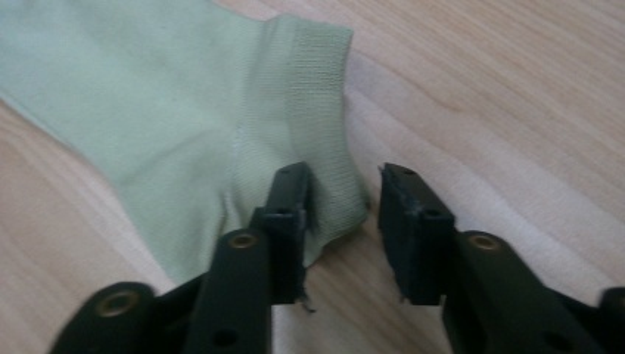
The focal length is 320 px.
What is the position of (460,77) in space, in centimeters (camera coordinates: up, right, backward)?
(3.9, 5.8, -12.4)

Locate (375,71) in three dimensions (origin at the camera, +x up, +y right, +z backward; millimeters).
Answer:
(41, 25, -126)

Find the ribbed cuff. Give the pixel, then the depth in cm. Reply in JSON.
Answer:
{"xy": [317, 111], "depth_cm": 9.0}

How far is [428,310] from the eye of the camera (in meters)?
0.11

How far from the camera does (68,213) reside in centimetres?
11.7

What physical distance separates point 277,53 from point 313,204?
0.148 ft

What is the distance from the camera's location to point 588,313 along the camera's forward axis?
6.1 centimetres

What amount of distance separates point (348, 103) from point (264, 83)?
38 millimetres

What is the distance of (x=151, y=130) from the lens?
0.12 metres

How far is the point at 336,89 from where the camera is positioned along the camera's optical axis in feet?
0.30

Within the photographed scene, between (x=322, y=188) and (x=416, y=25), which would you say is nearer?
(x=322, y=188)

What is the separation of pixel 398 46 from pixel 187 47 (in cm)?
8.4

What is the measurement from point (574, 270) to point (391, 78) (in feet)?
0.30

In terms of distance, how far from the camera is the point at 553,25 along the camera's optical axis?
12.8 centimetres

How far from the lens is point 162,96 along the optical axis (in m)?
0.12

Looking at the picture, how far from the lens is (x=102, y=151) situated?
0.392 ft

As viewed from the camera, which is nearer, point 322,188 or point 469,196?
point 322,188

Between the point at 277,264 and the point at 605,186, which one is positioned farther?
the point at 605,186
